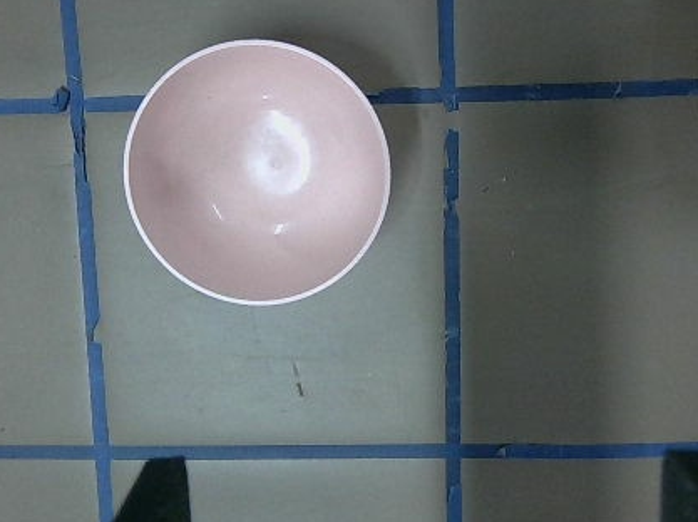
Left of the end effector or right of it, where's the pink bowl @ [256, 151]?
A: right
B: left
B
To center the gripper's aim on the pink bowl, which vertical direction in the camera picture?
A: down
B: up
B
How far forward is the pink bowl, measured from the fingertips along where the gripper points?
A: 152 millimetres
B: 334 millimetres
B
